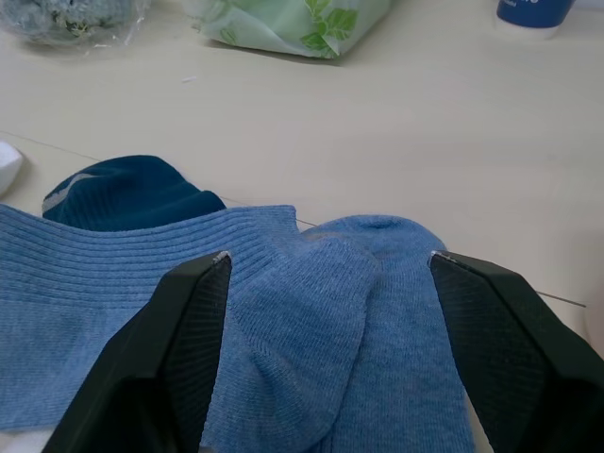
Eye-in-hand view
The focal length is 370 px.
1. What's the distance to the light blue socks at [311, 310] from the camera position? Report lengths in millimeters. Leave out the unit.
130
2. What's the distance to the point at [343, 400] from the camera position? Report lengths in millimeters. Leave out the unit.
121
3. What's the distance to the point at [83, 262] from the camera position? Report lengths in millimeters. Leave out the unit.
154
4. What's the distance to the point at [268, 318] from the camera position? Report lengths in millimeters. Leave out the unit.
129
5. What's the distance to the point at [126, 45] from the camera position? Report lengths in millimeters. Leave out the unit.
344
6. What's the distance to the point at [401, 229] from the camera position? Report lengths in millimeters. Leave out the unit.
177
